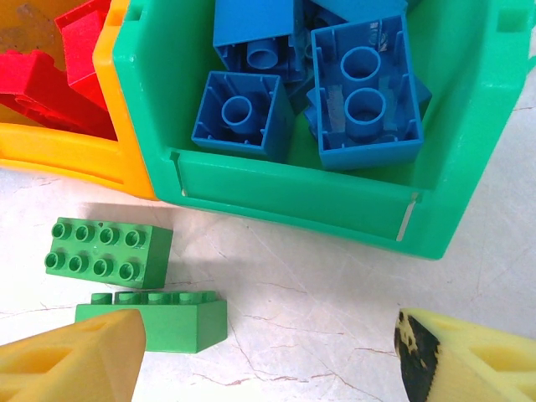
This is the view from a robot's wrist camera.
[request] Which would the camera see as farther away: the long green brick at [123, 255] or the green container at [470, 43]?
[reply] The long green brick is further away.
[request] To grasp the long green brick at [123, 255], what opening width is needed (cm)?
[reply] 3.1 cm wide.
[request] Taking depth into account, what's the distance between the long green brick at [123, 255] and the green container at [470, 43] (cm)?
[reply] ~16.6 cm
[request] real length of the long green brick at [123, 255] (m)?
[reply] Probably 0.065 m.
